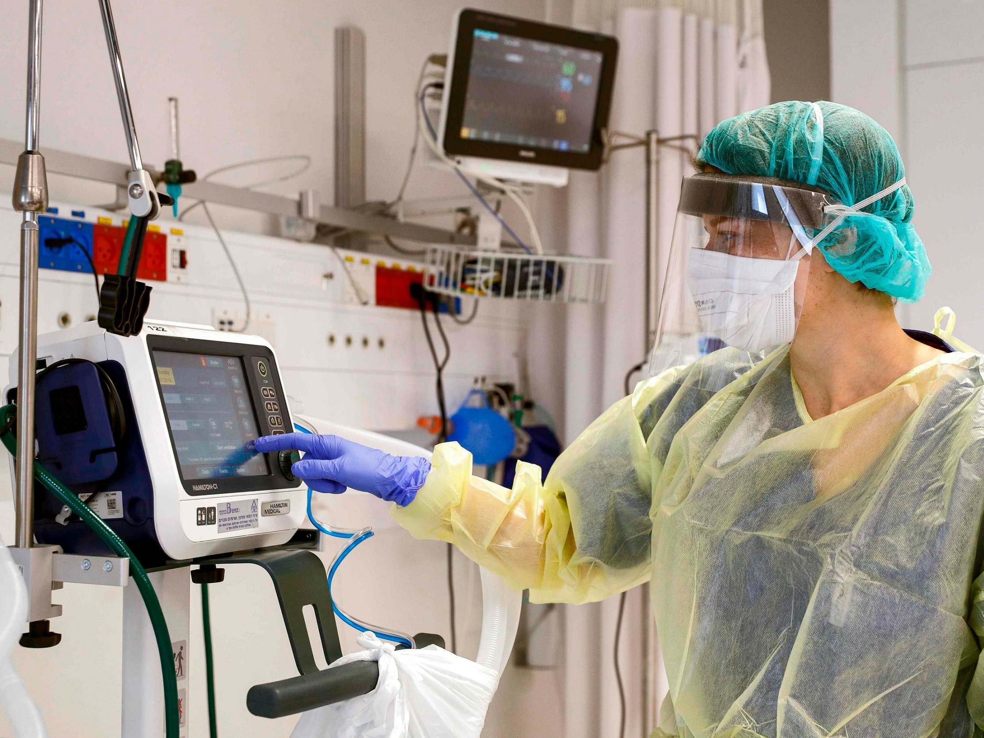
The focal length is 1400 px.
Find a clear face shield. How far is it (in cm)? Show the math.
Pixel: (736, 274)
Endpoints: (689, 382), (776, 179)
Apparent size = sqrt((776 - 689)^2 + (382 - 179)^2) = 221 px
Physical size: about 25.4 cm
Distance from the camera = focal length * physical size / apparent size = 1400 * 25.4 / 221 = 160.9 cm
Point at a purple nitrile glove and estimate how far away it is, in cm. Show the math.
Pixel: (350, 466)
Endpoints: (256, 443), (423, 484)
Apparent size = sqrt((423 - 256)^2 + (484 - 443)^2) = 172 px
Physical size: about 20.4 cm
Distance from the camera = focal length * physical size / apparent size = 1400 * 20.4 / 172 = 166.0 cm
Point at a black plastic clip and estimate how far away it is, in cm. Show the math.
Pixel: (127, 285)
Endpoints: (115, 333), (158, 192)
Apparent size = sqrt((158 - 115)^2 + (333 - 192)^2) = 147 px
Physical size: about 15.2 cm
Distance from the camera = focal length * physical size / apparent size = 1400 * 15.2 / 147 = 144.8 cm
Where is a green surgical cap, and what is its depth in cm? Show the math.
Pixel: (838, 173)
Endpoints: (753, 110), (930, 272)
Apparent size = sqrt((930 - 753)^2 + (272 - 110)^2) = 240 px
Physical size: about 27.1 cm
Distance from the camera = focal length * physical size / apparent size = 1400 * 27.1 / 240 = 158.1 cm
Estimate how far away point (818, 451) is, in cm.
160.5
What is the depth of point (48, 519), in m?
1.50
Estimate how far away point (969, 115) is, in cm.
261.7
